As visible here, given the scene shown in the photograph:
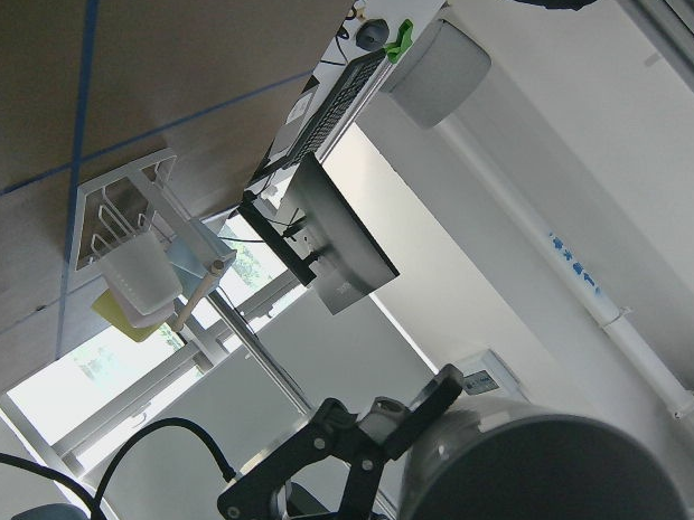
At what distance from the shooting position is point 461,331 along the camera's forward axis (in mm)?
2788

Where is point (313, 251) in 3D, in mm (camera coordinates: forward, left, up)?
(1311, 83, 22)

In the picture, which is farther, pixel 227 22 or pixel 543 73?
pixel 543 73

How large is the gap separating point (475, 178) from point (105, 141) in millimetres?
2237

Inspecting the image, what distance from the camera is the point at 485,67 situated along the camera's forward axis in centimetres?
199.8

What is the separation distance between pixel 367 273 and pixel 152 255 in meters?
0.59

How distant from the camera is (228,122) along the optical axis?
759 millimetres

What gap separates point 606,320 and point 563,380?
36.4 centimetres

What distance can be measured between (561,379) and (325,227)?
69.62 inches

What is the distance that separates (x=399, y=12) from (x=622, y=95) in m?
1.61

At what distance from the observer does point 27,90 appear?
1.384 feet

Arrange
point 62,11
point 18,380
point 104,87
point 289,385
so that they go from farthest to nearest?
point 289,385, point 18,380, point 104,87, point 62,11

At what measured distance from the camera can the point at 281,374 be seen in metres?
1.39

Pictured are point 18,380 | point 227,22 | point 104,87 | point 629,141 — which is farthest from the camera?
point 629,141

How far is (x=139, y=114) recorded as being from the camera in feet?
1.87

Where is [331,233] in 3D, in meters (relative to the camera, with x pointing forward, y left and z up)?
(1.172, 0.034, 0.060)

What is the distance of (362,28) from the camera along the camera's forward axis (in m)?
1.09

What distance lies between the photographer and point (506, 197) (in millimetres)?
2525

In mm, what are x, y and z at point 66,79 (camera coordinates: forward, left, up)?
(444, 238, 153)

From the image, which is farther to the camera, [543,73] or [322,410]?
[543,73]

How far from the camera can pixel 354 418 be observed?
0.25 meters

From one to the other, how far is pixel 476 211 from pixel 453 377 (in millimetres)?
2379
